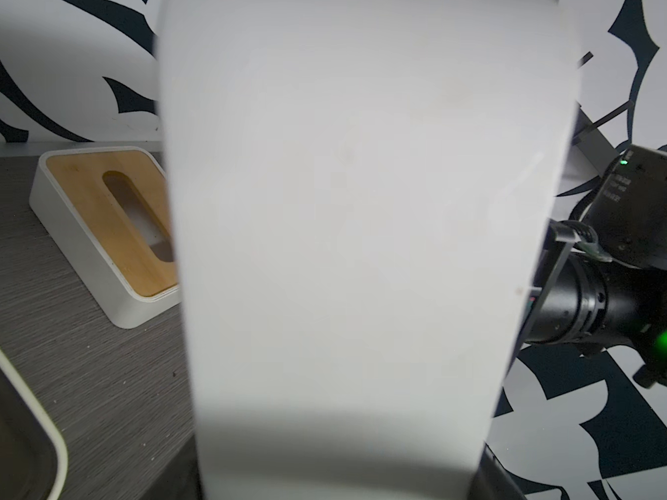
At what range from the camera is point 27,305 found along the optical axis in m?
0.300

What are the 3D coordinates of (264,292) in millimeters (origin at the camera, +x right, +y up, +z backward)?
(-11, -7, -55)

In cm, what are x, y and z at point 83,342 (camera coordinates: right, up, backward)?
(-24.4, -8.4, -31.6)

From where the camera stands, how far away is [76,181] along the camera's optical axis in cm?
33.1

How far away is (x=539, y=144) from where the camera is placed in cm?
4.8

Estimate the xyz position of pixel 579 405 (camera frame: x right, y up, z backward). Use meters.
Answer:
(0.445, -0.264, -0.616)

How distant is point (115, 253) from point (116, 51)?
251mm

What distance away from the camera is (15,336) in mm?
281

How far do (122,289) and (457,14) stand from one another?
1.150 feet

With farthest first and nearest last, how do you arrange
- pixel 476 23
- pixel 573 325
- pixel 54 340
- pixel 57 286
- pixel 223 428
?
1. pixel 57 286
2. pixel 54 340
3. pixel 573 325
4. pixel 223 428
5. pixel 476 23

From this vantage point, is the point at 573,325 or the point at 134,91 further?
the point at 134,91

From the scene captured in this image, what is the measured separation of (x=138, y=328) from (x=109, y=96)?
0.303m

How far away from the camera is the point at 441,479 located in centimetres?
7.0

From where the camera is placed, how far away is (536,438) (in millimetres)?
664

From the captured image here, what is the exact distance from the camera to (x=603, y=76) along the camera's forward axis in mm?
499

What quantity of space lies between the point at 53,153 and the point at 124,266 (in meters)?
0.132

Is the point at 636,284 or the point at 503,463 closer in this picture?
the point at 636,284

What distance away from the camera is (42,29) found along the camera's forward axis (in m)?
0.333

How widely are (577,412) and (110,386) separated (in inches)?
29.26

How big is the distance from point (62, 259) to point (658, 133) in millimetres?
779

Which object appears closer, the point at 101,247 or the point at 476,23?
the point at 476,23

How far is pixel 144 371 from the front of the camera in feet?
1.118

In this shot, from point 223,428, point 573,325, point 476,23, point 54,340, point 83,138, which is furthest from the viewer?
point 83,138
